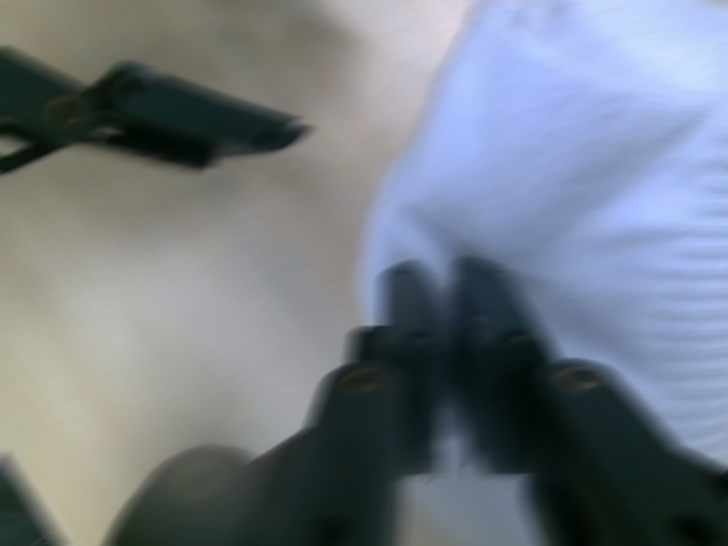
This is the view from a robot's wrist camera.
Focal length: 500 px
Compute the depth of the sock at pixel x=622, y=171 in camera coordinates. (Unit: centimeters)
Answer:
The sock at pixel x=622, y=171 is at a depth of 9.3 cm.
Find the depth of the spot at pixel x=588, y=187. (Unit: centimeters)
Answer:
From the lens, the spot at pixel x=588, y=187 is about 9.5 cm away.
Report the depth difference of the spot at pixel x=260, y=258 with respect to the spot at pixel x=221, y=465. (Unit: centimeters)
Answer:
The distance from the camera to the spot at pixel x=260, y=258 exceeds that to the spot at pixel x=221, y=465 by 8.6 cm.
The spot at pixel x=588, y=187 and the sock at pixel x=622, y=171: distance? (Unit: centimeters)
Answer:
The 3D distance between the spot at pixel x=588, y=187 and the sock at pixel x=622, y=171 comes to 0.7 cm.
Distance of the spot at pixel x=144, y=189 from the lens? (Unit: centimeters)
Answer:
From where the picture was taken, the spot at pixel x=144, y=189 is about 15.6 cm away.
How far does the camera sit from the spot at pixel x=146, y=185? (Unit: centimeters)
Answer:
From where the picture was taken, the spot at pixel x=146, y=185 is about 15.5 cm away.
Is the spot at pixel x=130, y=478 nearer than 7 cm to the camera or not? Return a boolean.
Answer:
False
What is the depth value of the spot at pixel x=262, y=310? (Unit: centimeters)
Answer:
The photo places the spot at pixel x=262, y=310 at a depth of 14.5 cm.
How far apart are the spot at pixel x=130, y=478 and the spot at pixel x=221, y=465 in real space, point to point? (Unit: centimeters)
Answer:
Measured point to point, the spot at pixel x=130, y=478 and the spot at pixel x=221, y=465 are 12.4 cm apart.
